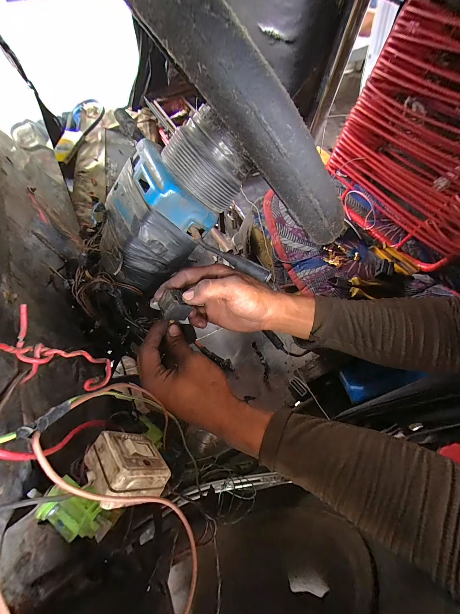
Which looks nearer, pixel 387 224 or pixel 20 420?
pixel 20 420

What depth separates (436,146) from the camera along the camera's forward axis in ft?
1.45

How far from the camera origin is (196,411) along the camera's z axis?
24.3 centimetres

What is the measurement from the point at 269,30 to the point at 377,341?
0.98 meters

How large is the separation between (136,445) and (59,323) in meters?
0.22

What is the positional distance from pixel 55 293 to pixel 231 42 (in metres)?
0.35

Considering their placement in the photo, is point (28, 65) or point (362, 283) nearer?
point (362, 283)

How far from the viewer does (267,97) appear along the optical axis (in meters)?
0.14

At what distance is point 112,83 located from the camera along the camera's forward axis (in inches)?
42.07

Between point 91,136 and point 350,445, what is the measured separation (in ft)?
4.53

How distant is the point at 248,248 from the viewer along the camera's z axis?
0.66m

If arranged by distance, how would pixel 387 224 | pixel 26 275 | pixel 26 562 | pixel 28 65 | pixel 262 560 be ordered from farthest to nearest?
pixel 28 65, pixel 387 224, pixel 262 560, pixel 26 275, pixel 26 562

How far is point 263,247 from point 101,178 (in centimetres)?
78.8

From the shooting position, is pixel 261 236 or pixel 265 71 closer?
pixel 265 71

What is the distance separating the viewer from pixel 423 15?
394 millimetres

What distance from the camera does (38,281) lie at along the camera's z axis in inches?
12.57

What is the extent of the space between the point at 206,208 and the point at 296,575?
0.65 meters

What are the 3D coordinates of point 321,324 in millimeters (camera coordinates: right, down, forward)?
(114, 22, 300)

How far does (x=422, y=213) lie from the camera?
0.51m

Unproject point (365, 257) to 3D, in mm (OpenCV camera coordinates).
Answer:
(318, -117, 562)

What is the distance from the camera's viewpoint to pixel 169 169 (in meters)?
0.27

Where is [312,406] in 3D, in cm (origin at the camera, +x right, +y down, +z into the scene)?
(23.5, 28.3, 68.3)

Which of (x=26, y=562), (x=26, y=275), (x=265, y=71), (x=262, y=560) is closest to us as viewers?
(x=265, y=71)
